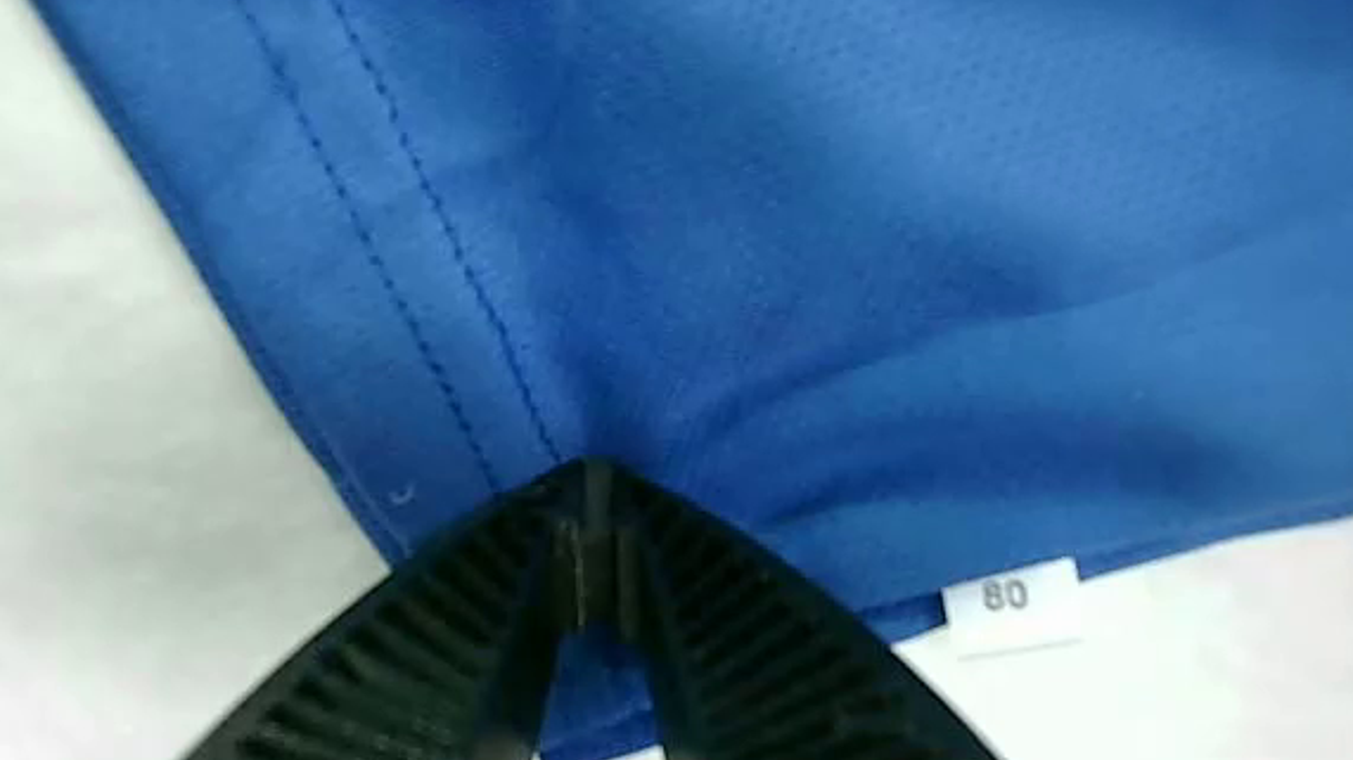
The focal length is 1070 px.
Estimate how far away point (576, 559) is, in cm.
11.5
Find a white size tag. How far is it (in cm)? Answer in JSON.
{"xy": [1024, 607], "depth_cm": 13.1}
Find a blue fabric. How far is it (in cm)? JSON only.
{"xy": [903, 162], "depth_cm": 11.6}
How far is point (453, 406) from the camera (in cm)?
12.1
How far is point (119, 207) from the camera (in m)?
0.111
